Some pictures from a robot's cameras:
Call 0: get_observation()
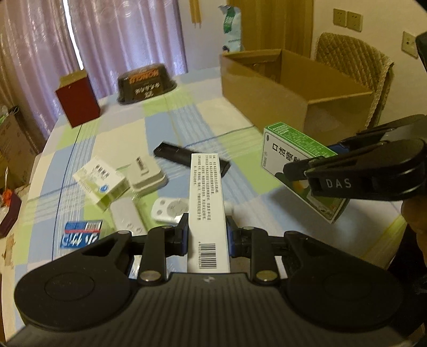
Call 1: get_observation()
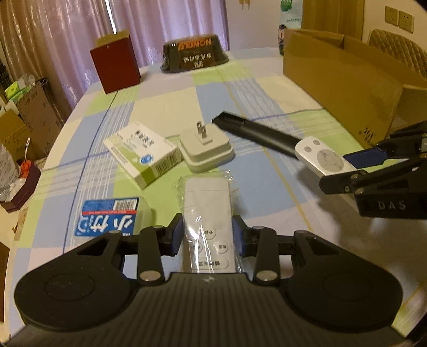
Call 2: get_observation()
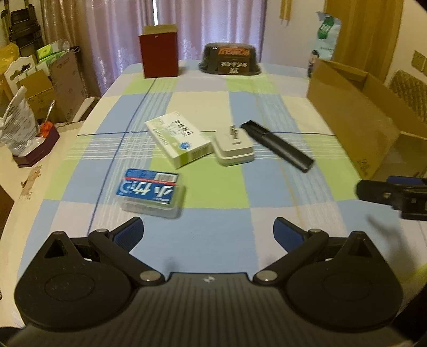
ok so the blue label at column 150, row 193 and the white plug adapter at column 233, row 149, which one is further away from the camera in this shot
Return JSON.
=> {"estimate": "white plug adapter"}
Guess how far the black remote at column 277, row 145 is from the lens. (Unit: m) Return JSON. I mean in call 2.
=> {"estimate_m": 0.336}
